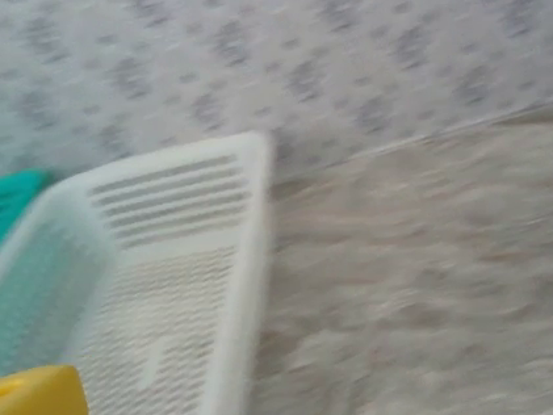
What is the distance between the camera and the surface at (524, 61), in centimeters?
52.0 cm
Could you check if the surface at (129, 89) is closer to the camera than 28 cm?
nope
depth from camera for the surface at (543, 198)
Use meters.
0.435 m
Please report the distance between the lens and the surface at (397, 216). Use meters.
0.489 m
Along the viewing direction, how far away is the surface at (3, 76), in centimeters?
55.7 cm
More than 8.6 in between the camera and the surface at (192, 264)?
yep
